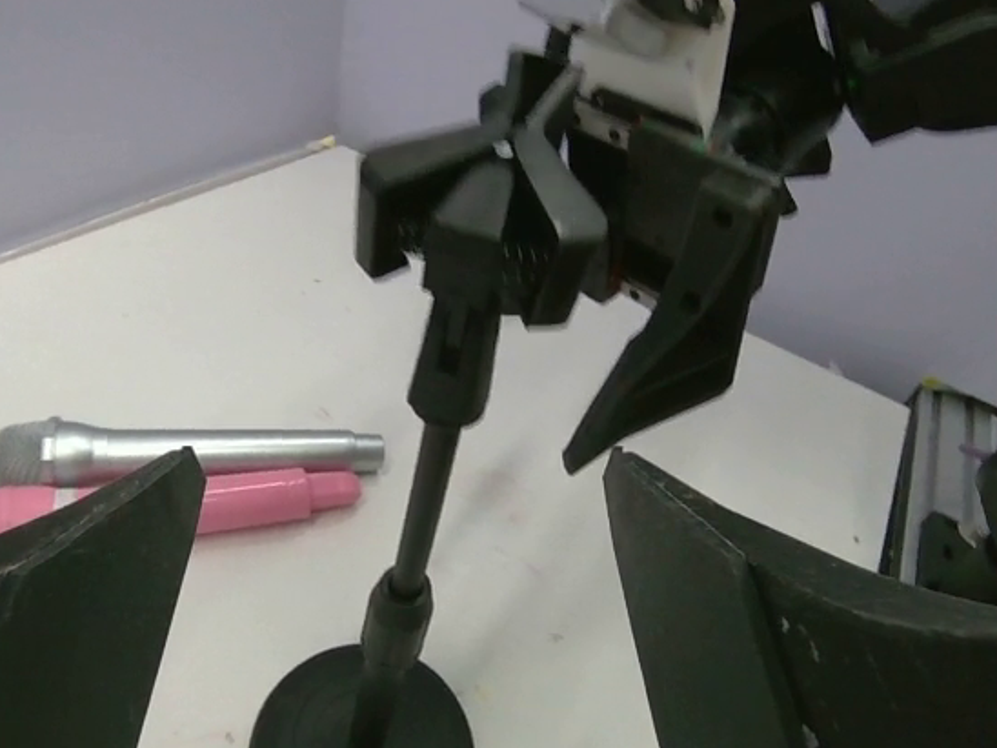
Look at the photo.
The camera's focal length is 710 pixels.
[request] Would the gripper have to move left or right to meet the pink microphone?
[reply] Left
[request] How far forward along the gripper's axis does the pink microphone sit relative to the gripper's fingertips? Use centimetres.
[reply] 13.4 cm
